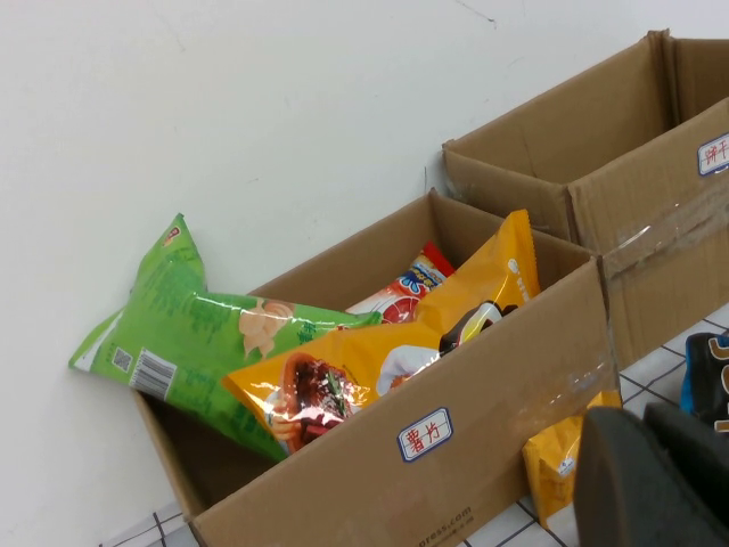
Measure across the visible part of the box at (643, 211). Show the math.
True span ≈ 25.5 cm
Opposite edges: (572, 79), (701, 317)
Span in pixels = √((701 − 572)² + (317 − 79)²) = 271 px
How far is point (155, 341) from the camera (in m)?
0.50
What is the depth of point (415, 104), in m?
0.61
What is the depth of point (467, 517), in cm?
48.5
